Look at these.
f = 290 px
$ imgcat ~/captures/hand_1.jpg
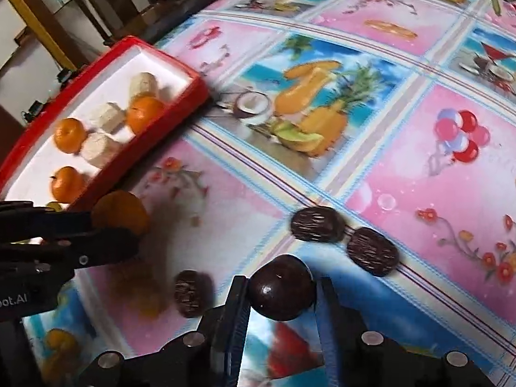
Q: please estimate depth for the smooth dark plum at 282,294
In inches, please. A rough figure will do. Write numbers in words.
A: four inches
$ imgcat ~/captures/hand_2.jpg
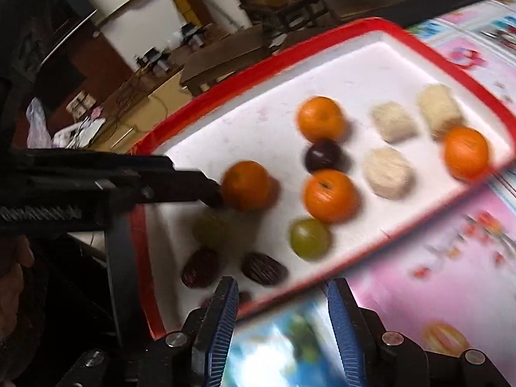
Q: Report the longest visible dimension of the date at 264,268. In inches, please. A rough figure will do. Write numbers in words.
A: one inch
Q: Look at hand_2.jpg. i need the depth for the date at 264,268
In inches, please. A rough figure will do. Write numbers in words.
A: seven inches
